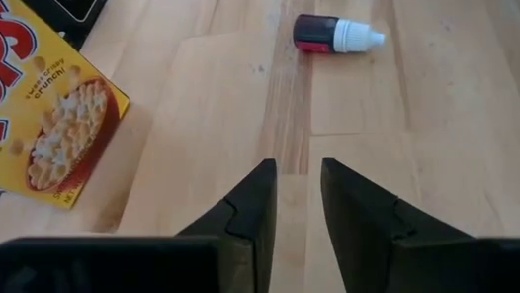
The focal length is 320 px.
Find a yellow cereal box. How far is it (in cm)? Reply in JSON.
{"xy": [38, 108], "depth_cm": 14.8}
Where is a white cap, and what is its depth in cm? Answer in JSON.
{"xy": [356, 39], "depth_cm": 16.6}
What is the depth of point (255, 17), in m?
0.217
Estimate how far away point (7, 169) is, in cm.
13.9
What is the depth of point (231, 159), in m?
0.163
